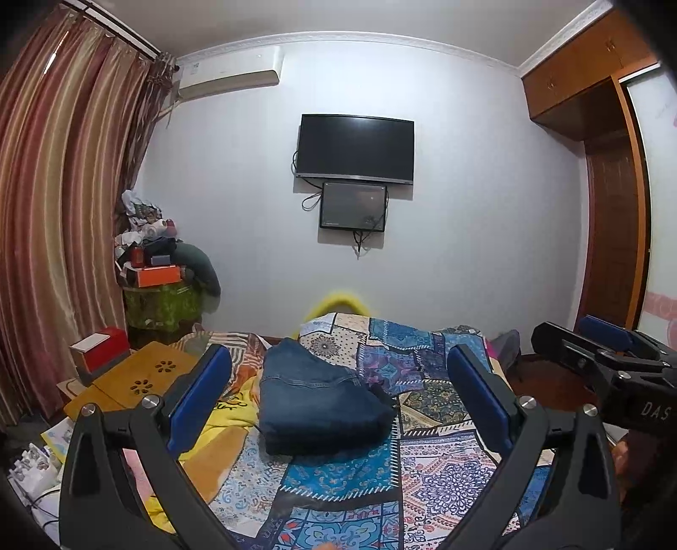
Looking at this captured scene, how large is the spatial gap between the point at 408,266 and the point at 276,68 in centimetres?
163.0

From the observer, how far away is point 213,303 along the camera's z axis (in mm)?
1685

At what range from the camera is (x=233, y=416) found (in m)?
0.461

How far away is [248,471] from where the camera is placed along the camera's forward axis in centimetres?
35.7

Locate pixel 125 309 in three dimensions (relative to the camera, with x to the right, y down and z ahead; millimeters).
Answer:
(-1322, 215, 1197)

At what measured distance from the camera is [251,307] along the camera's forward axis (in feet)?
5.539

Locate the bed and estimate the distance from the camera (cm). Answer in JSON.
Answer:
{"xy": [423, 474], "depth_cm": 33.8}

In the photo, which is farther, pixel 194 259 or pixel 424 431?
pixel 194 259

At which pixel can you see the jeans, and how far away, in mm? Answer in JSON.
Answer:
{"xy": [317, 402], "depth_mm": 450}

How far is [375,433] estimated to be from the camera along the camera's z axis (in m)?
0.444

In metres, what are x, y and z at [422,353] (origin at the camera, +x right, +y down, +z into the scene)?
(0.285, 0.272, 0.829)

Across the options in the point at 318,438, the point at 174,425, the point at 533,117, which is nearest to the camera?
the point at 174,425

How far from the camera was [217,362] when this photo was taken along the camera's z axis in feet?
0.339

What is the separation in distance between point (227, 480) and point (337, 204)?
1.424 m

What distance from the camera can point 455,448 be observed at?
15.49 inches

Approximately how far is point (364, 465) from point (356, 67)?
2.065 m

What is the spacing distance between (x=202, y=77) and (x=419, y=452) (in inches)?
90.52

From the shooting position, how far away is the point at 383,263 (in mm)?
1628

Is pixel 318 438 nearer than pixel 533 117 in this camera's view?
Yes
